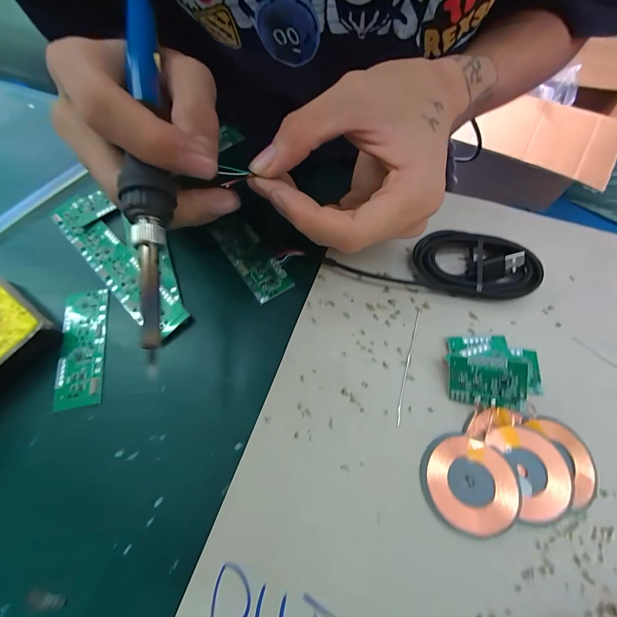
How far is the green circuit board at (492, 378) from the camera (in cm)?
15.2
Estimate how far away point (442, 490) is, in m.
0.14
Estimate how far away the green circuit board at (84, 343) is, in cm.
17.7
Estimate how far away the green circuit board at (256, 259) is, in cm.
20.3
